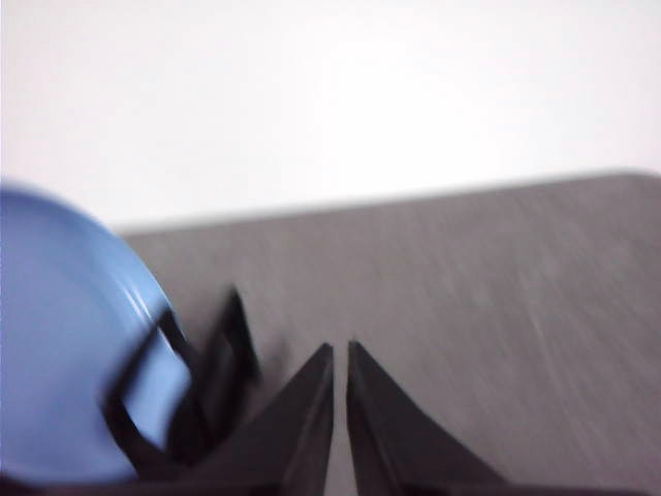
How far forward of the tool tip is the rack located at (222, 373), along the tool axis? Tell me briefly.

Close to 15.7 centimeters.

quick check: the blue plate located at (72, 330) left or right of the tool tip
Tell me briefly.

From what I can see, left.

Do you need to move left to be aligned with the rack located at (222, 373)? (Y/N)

Y

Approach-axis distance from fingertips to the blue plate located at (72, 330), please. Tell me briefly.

Close to 18.1 centimeters.

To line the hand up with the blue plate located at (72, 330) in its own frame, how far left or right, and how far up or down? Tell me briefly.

Move the gripper 18.7 centimeters left and 10.1 centimeters down.

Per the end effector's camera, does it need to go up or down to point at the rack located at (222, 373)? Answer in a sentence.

It has to go down to point at the rack located at (222, 373).

